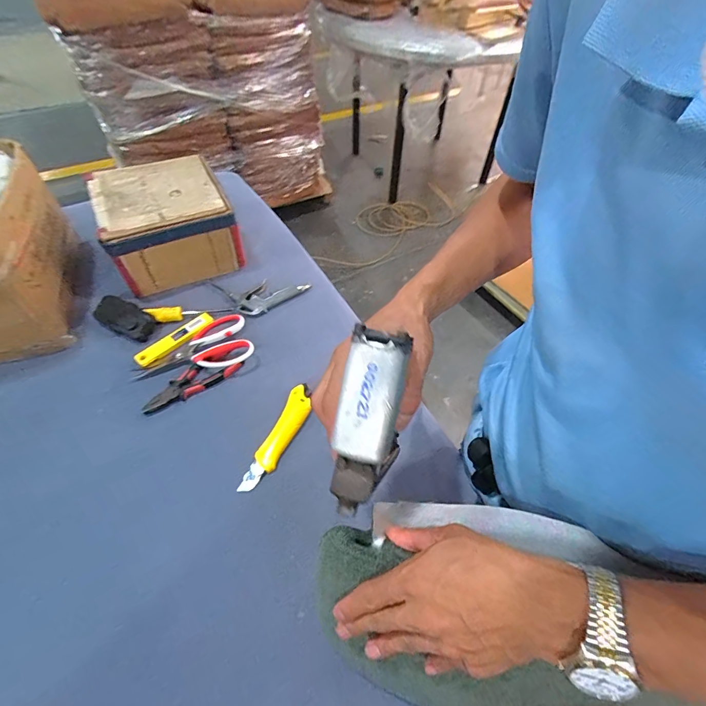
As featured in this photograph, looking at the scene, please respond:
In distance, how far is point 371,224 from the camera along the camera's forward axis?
6.840 ft

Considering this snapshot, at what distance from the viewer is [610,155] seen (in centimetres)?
19.1

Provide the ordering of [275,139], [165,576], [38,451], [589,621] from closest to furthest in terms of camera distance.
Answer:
[589,621]
[165,576]
[38,451]
[275,139]

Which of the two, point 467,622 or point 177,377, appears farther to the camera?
point 177,377

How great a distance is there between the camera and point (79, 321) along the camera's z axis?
25.62 inches

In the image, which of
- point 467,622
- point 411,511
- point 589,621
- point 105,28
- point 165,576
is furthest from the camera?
point 105,28

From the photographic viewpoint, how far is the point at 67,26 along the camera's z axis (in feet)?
4.26

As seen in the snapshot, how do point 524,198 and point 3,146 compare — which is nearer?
point 524,198

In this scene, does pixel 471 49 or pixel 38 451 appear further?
pixel 471 49

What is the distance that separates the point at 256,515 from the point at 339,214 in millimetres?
1920

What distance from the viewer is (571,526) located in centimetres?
29.9

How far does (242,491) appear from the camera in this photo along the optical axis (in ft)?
1.63

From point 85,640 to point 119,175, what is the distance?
0.73 metres

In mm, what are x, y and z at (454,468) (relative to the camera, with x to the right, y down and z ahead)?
(145, 164, 542)

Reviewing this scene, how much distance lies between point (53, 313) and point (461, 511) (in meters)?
0.67

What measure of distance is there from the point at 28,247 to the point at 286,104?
56.48 inches

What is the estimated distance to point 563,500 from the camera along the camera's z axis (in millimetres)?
305

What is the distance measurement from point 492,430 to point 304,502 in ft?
0.86

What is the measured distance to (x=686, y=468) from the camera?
0.668ft

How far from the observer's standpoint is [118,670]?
1.278 feet

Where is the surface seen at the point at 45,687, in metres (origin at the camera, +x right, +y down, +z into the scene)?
(-0.304, 0.331, 0.377)

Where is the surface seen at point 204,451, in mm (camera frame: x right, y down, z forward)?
(-206, 138, 532)

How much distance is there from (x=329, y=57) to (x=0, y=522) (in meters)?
2.04
